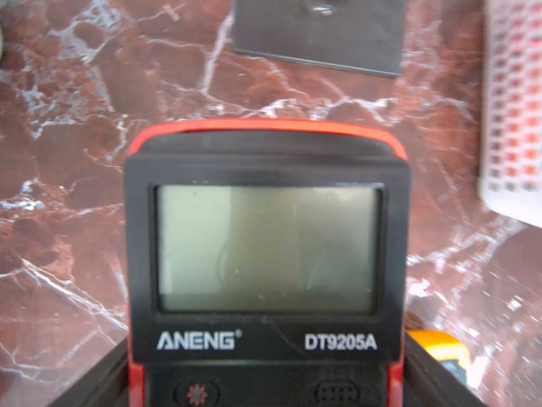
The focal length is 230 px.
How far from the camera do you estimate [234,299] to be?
65 millimetres

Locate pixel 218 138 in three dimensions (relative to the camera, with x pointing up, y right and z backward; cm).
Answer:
(1.7, -1.5, -6.6)

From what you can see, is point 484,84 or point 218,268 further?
point 484,84

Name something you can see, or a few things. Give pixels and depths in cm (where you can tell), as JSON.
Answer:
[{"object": "marble table", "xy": [46, 212], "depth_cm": 15.9}, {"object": "red ANENG multimeter", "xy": [265, 169], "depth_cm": 6.3}, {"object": "red rubber holster", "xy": [265, 124]}, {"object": "display window", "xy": [265, 248]}]

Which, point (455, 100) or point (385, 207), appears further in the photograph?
point (455, 100)

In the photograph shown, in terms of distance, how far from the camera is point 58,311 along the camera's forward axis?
16.2cm

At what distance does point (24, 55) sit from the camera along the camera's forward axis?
0.154 metres

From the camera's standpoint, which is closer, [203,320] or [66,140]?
[203,320]

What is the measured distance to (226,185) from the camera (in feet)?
0.207

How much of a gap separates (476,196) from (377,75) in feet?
0.460

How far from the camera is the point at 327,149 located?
0.067 m

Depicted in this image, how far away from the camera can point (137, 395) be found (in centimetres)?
6.3

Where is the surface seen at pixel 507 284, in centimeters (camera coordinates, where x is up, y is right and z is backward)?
(-7.3, 22.8, -22.7)

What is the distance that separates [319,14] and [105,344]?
28.7cm

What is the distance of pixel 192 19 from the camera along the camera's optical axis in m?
0.171

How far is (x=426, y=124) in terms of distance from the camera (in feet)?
0.678

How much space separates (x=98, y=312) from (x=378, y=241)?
0.645ft

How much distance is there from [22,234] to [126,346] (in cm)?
15.9
